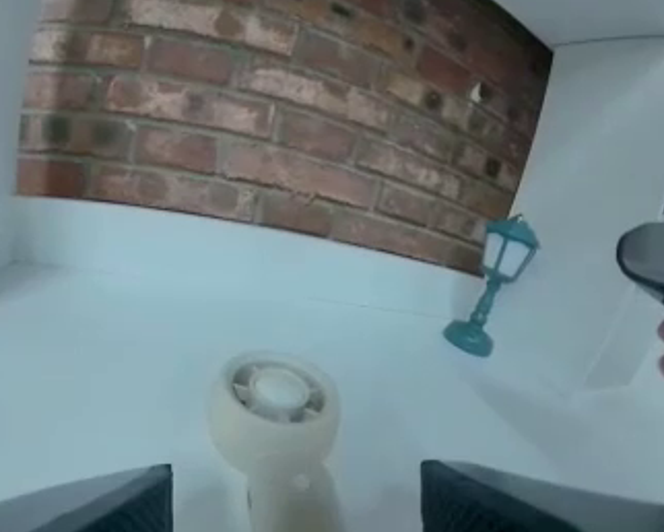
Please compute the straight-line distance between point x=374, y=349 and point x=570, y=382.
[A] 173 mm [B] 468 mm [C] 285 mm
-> C
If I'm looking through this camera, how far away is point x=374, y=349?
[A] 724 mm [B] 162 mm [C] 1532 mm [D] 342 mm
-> D
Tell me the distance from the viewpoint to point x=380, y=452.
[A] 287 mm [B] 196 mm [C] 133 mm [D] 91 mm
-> B
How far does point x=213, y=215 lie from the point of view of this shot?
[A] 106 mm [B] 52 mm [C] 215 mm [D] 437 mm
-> D
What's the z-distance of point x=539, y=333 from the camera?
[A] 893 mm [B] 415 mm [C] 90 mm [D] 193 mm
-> B
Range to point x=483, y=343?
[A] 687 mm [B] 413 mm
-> B
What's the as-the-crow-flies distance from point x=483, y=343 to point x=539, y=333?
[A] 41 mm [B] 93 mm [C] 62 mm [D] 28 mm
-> B
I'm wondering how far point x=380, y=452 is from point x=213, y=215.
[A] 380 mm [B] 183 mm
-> A
